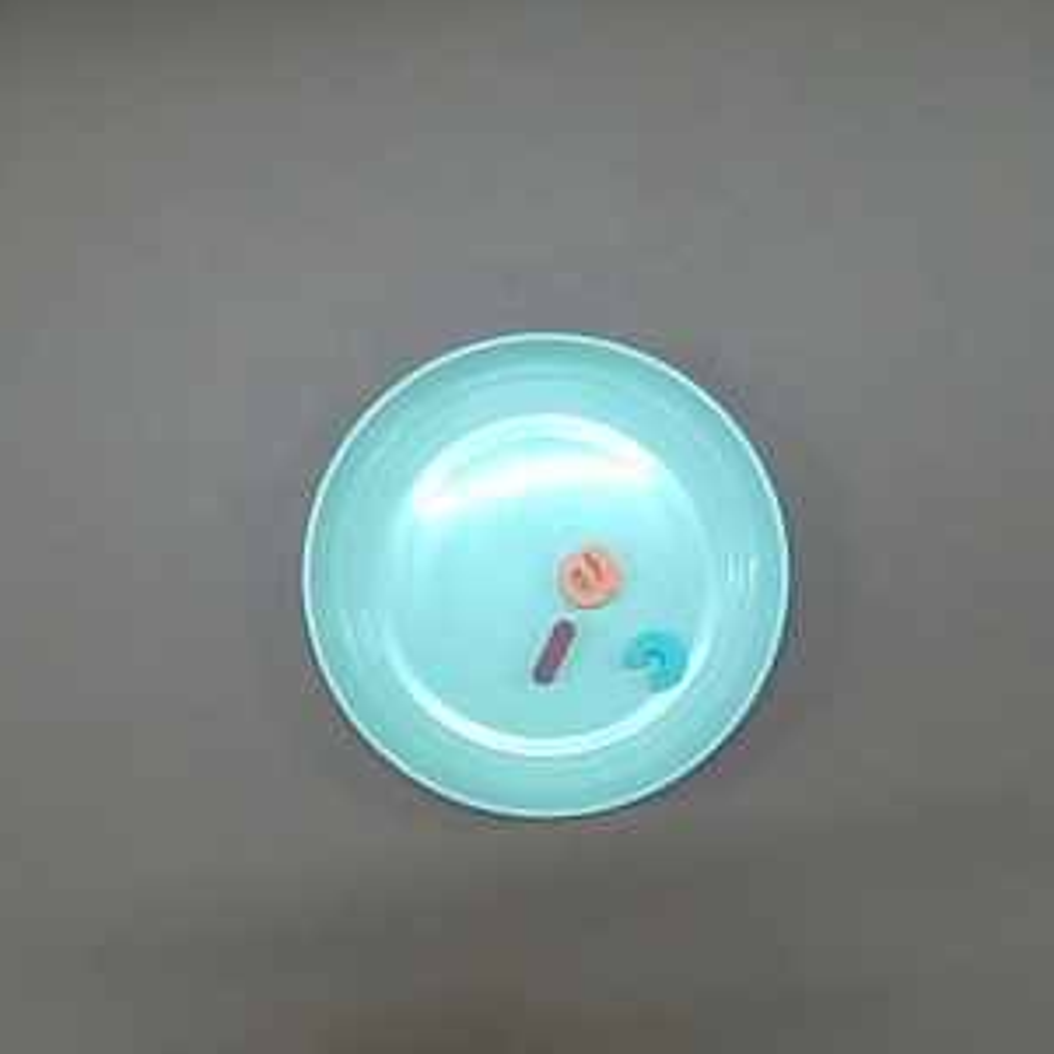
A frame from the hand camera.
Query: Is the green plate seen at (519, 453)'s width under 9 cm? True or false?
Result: False.
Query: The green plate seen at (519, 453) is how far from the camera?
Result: 22.4 in.
